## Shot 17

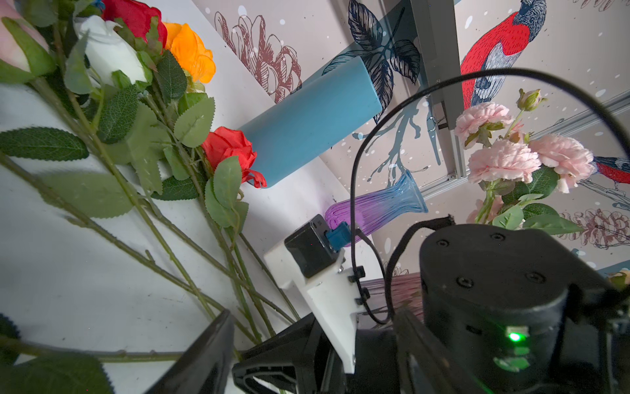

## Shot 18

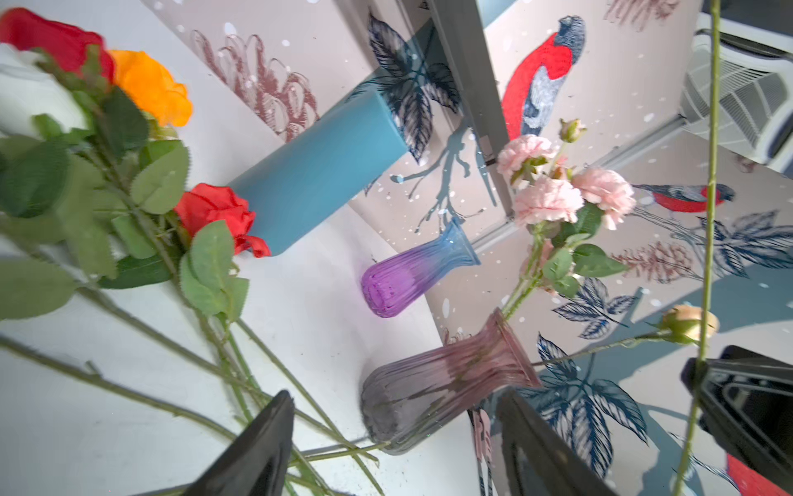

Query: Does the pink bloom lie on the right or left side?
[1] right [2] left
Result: [1] right
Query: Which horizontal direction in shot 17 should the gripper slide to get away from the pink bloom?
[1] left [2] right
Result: [1] left
